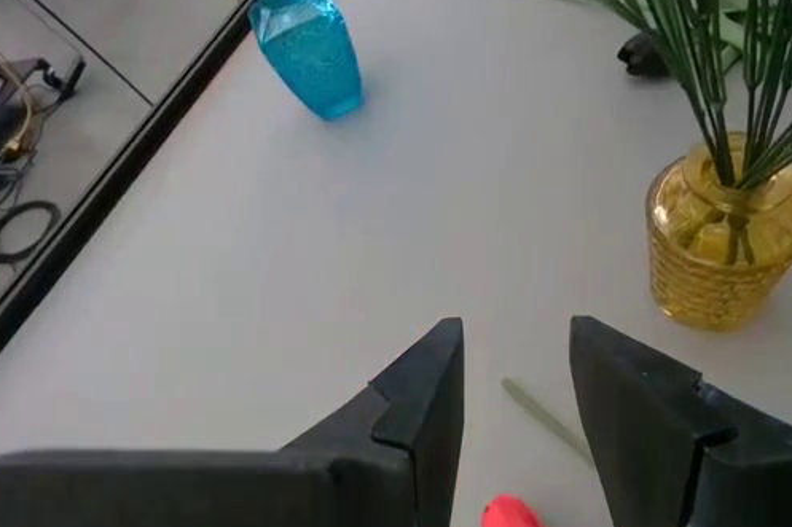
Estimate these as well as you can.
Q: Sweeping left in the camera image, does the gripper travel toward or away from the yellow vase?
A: Away from.
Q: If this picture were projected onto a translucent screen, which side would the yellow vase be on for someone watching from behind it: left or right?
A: Left.
